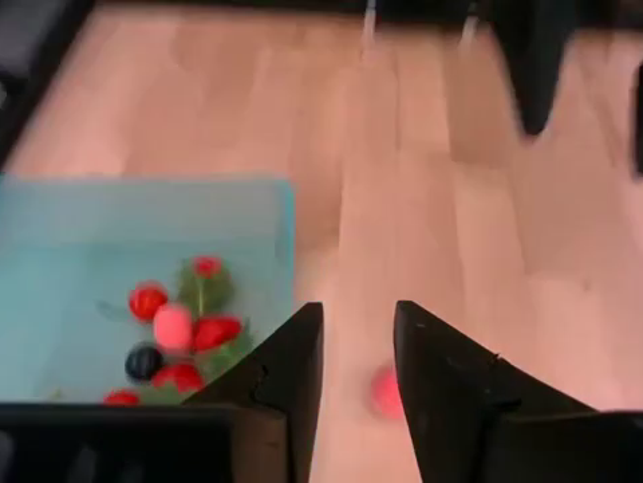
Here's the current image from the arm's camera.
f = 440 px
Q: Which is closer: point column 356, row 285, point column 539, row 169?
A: point column 356, row 285
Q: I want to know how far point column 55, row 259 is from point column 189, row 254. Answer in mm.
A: 103
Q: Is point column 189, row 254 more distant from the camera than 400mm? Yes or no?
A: No.
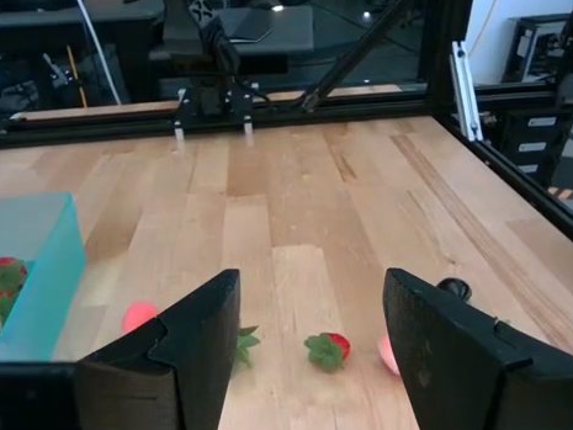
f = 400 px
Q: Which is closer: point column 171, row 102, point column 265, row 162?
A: point column 265, row 162
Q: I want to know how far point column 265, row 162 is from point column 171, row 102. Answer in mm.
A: 308
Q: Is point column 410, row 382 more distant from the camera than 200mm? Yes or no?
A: No.
